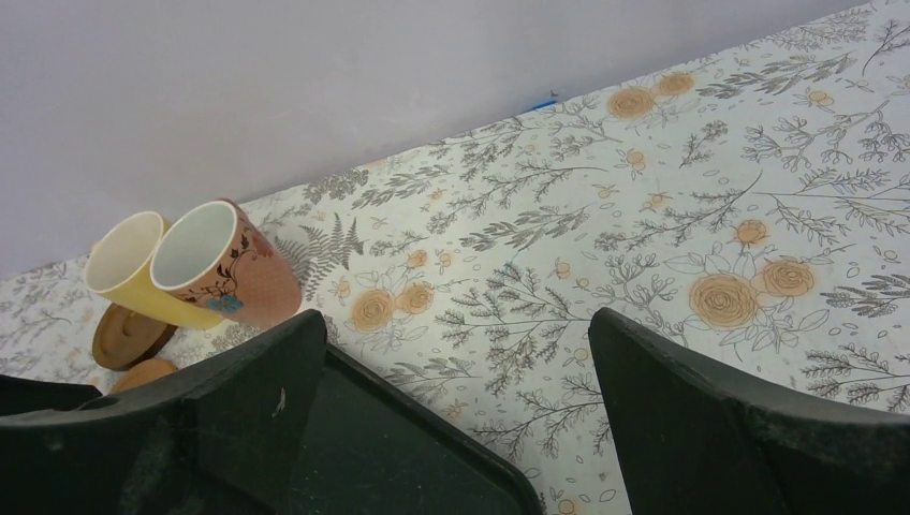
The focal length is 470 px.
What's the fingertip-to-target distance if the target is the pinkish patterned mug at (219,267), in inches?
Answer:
10.1 in
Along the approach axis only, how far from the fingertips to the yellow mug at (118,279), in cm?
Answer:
15.9 cm
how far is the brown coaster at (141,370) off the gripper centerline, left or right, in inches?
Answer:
12.0 in left
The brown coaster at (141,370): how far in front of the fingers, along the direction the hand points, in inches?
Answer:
4.8 in
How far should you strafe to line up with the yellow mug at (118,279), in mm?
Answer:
291 mm left
